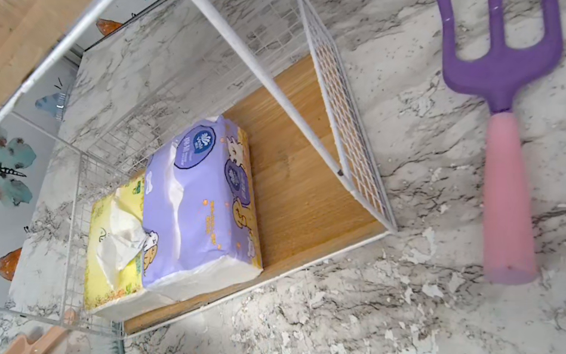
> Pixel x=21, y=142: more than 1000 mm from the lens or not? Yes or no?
no
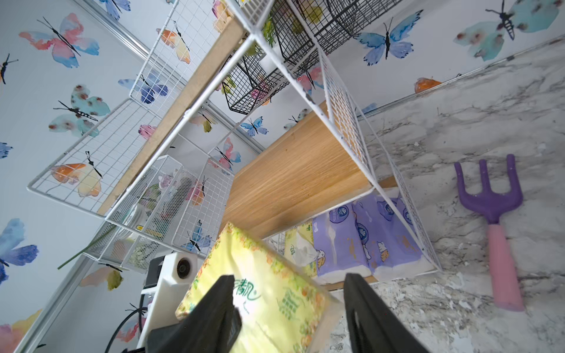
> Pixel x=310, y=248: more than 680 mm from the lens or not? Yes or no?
no
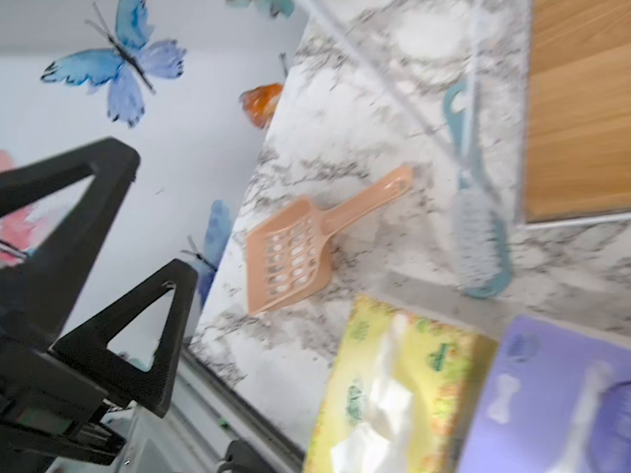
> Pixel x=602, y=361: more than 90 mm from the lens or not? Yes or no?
yes
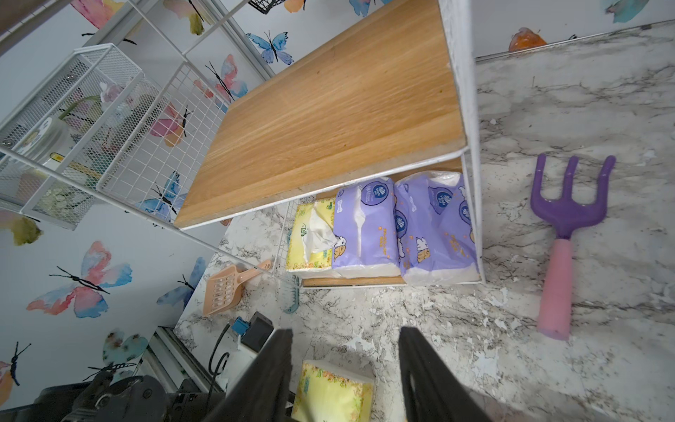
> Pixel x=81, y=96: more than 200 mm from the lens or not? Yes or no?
yes
